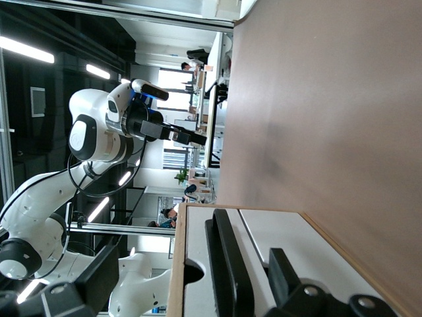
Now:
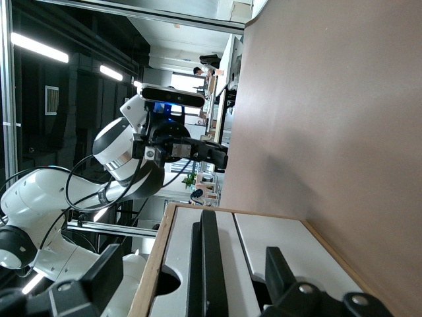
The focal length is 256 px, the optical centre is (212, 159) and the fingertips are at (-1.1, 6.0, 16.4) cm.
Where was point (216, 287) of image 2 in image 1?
[241, 272]
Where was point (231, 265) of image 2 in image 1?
[246, 255]
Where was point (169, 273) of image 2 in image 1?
[192, 265]
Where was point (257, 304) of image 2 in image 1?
[270, 290]
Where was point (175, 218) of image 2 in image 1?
[188, 217]
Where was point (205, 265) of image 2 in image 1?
[228, 256]
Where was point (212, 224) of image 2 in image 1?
[226, 221]
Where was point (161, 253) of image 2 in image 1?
[183, 249]
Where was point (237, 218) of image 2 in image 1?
[243, 213]
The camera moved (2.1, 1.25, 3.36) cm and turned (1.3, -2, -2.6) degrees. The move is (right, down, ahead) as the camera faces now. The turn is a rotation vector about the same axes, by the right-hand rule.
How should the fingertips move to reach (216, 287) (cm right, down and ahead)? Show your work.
Same point in image 1: (241, 272)
Lens distortion: small
Corrected for the turn = (241, 272) rotated by (-1.3, 2, 2.6) degrees = (245, 281)
Parallax in x = 245 - 216 = 29 px
Pixels from centre = 245 - 212 = 33 px
Depth = (focal length * move right - pixels from centre * move ahead) / parallax = (256 * 2.1 - 33 * 3.36) / 29 = (537.6 - 110.88) / 29 = 426.72 / 29 = 14.7 cm
Right of the camera = (x - centre x) * depth / focal length = (216 - 212) * 14.7 / 256 = 0.2 cm
Down from the camera = (y - centre y) * depth / focal length = (287 - 159) * 14.7 / 256 = 7.3 cm
From the fingertips = (right, down, depth) - fingertips = (0.2, 7.3, 14.7) - (-1.1, 6.0, 16.4) = (1.3, 1.3, -1.7) cm
Is that point where the fingertips would close? maybe
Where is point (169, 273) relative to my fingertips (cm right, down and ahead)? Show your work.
Same point in image 1: (192, 265)
Lens distortion: small
Corrected for the turn = (192, 265) rotated by (-1.3, 2, 2.6) degrees = (196, 271)
Parallax in x = 196 - 169 = 27 px
Pixels from centre = 196 - 212 = -16 px
Depth = (focal length * move right - pixels from centre * move ahead) / parallax = (256 * 2.1 - (-16) * 3.36) / 27 = (537.6 - (-53.76)) / 27 = 591.36 / 27 = 21.9 cm
Right of the camera = (x - centre x) * depth / focal length = (169 - 212) * 21.9 / 256 = -3.7 cm
Down from the camera = (y - centre y) * depth / focal length = (273 - 159) * 21.9 / 256 = 9.8 cm
From the fingertips = (right, down, depth) - fingertips = (-3.7, 9.8, 21.9) - (-1.1, 6.0, 16.4) = (-2.6, 3.8, 5.5) cm
Is that point where the fingertips would close? no
